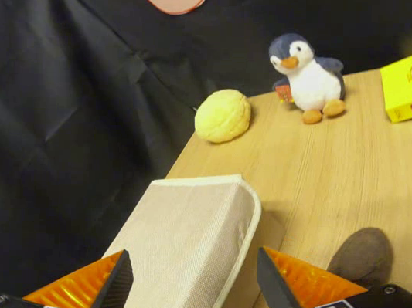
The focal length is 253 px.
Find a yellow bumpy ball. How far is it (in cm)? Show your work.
Position in the image: (223, 114)
Edge pixels: (195, 116), (251, 116)
Size in the image = 251 - 195 = 56 px
Real size ≈ 15.9 cm
Distance = focal length * real size / size in the image = 253 * 15.9 / 56 = 71.8 cm
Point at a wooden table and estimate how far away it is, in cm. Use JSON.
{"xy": [383, 171], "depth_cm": 34.6}
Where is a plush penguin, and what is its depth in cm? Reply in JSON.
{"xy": [310, 75], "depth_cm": 51.9}
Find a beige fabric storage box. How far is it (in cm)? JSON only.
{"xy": [182, 225], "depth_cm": 30.8}
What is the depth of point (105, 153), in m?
1.049
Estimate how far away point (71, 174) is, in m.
0.935
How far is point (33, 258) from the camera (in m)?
0.758
